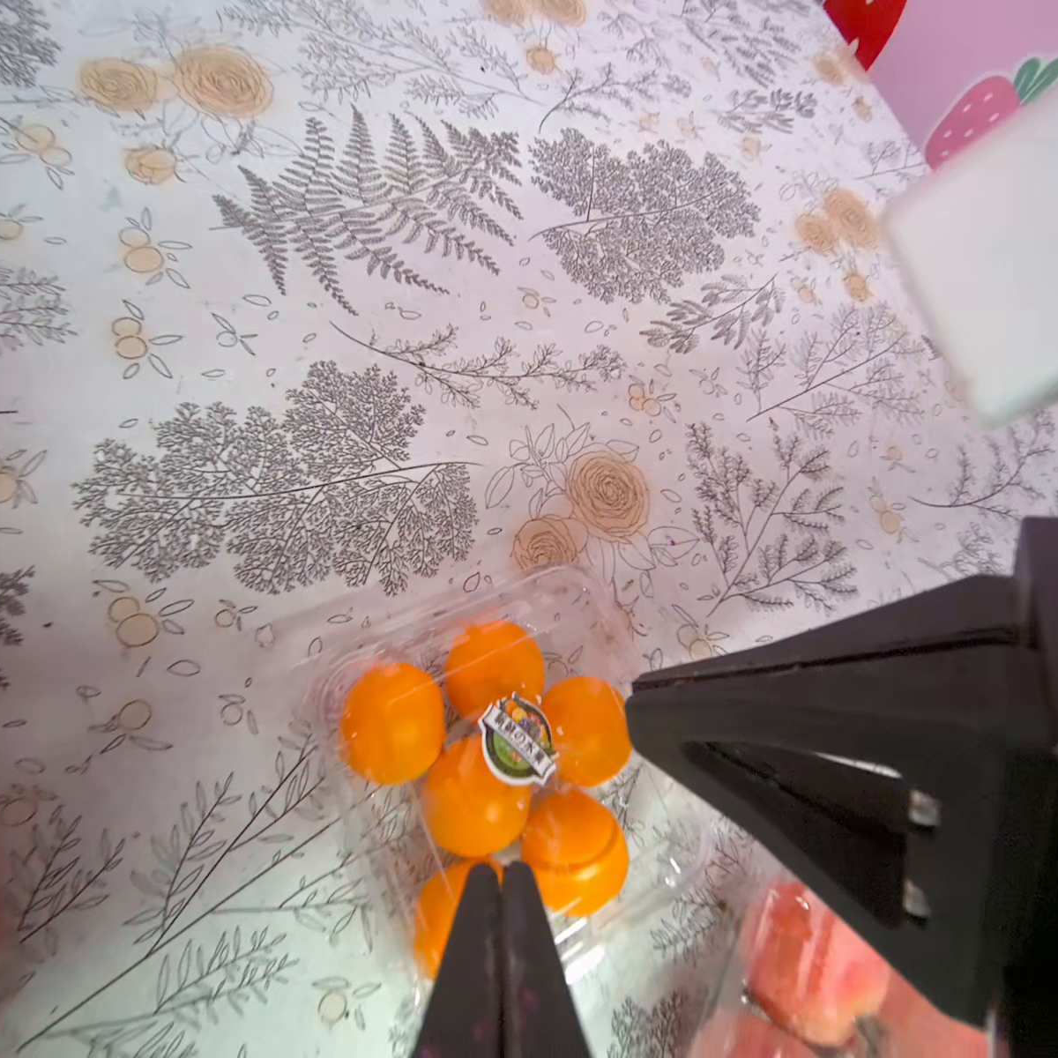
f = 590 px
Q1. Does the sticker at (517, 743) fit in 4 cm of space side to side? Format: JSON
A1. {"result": true}

